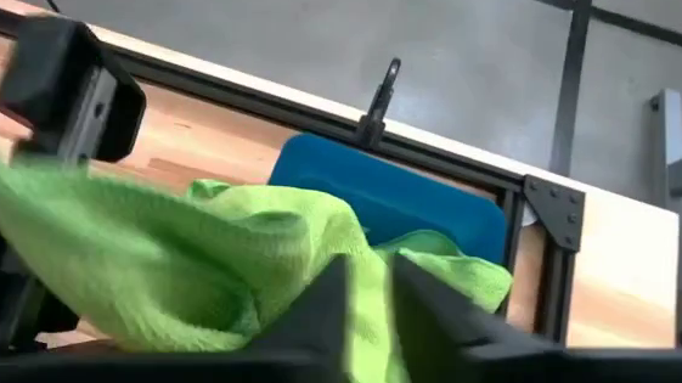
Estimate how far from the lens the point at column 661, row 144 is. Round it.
Approx. 145 cm.
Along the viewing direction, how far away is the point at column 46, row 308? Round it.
Approx. 14 cm.
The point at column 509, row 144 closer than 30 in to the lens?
No.
